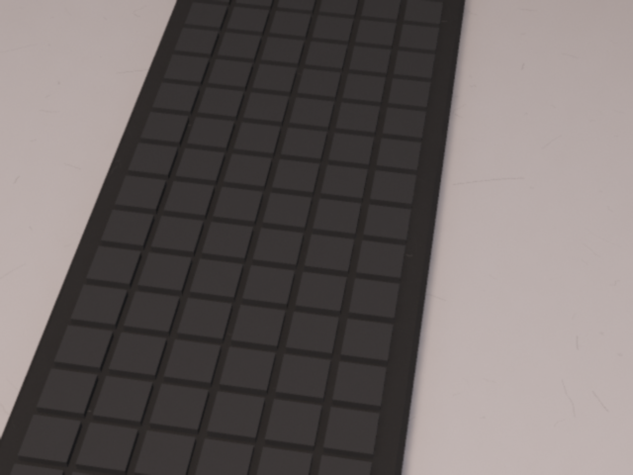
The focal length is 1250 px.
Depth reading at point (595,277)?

Approx. 47.2 cm.

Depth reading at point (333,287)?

Approx. 44.5 cm.

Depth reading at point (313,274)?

Approx. 44.9 cm.

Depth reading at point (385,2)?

Approx. 56.2 cm.

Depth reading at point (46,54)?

Approx. 56.2 cm.

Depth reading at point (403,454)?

Approx. 40.3 cm.

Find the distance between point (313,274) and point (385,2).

Approx. 16.7 cm.

